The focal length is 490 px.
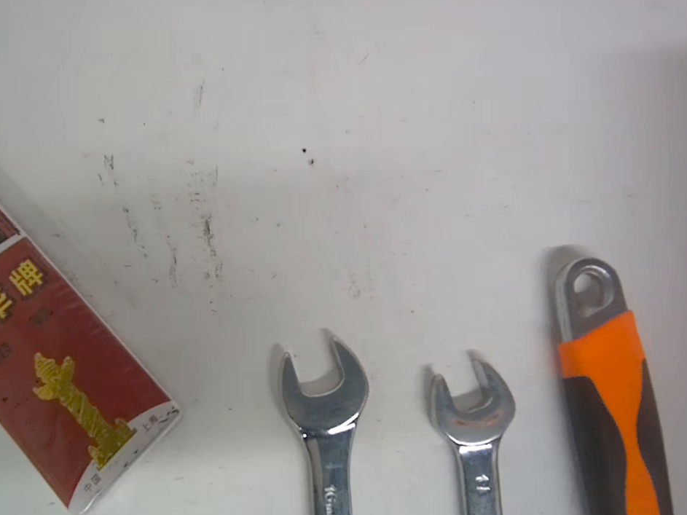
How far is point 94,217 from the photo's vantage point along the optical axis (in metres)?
0.185

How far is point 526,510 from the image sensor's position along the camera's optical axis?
0.187 meters

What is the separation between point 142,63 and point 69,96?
0.034 m

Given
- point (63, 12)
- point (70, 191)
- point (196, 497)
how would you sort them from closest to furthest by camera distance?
point (196, 497) < point (70, 191) < point (63, 12)

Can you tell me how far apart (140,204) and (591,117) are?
0.638 ft

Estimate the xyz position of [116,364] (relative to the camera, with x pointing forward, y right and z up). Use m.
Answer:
(0.157, -0.079, -0.035)

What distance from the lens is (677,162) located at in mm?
237

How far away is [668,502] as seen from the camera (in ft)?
0.603

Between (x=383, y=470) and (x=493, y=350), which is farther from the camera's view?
(x=493, y=350)

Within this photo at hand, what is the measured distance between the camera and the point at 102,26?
0.209m

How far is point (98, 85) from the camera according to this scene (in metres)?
0.201

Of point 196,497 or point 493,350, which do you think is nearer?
point 196,497

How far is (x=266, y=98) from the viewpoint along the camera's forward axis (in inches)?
8.39

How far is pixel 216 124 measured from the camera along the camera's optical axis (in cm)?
20.6

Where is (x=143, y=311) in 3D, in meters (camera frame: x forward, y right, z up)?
(0.179, -0.078, -0.020)

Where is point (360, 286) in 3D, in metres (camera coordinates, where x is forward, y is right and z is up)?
(0.198, 0.005, -0.011)

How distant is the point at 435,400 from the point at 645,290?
0.097 meters

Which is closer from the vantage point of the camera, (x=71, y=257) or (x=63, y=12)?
(x=71, y=257)

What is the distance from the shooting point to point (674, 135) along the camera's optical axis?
0.791 ft

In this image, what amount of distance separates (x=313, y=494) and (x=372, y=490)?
2.2cm

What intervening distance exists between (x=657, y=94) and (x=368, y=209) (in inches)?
5.42

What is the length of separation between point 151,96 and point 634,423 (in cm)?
21.8

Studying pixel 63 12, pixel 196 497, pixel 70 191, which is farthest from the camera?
pixel 63 12
